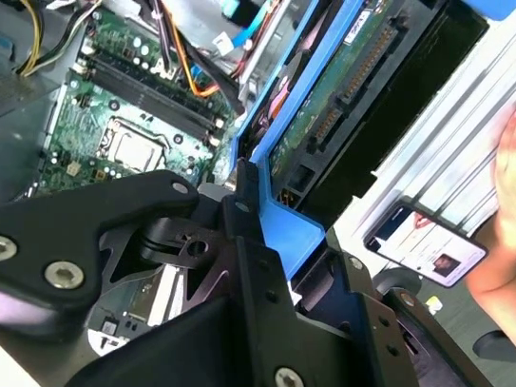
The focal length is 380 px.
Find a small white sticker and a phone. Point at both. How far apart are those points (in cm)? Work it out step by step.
Small white sticker: pixel (364, 14), depth ≈ 11.9 cm
Phone: pixel (410, 238), depth ≈ 49.1 cm
Difference in the image plane ≈ 19.3 cm
Depth difference = 49.1 − 11.9 = 37.2 cm
Distance = √(difference in the image plane² + depth difference²) = √(19.3² + 37.2²) = 41.9 cm
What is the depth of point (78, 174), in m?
0.44
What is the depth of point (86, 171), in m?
0.44
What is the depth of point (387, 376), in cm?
7.6
